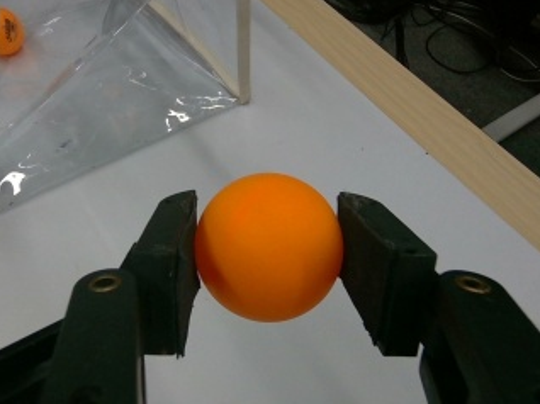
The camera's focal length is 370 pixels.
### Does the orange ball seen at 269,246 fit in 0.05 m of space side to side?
yes

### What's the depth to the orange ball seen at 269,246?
7.9 cm

